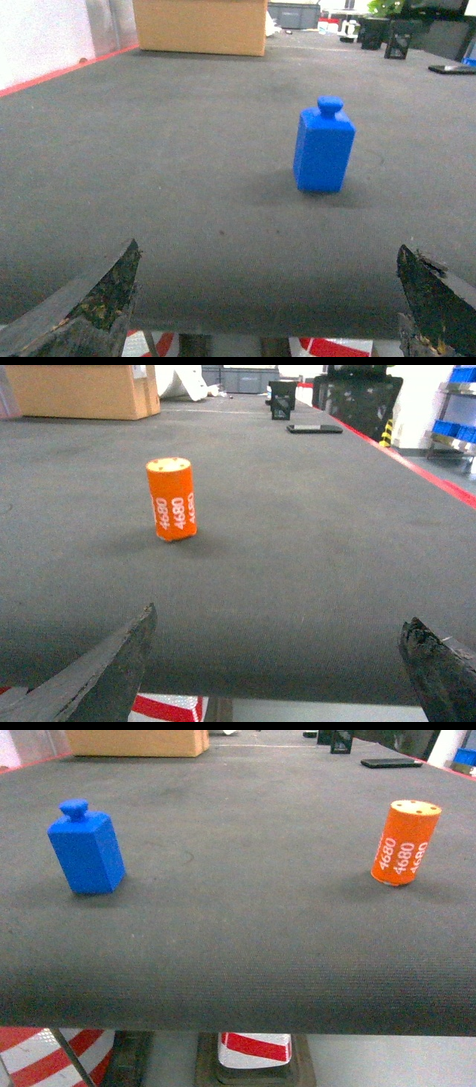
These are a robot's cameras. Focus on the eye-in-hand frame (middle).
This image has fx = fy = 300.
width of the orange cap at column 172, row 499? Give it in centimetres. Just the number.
4.3

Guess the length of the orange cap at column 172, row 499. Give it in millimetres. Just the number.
87

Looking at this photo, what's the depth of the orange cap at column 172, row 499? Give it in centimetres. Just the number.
30.3

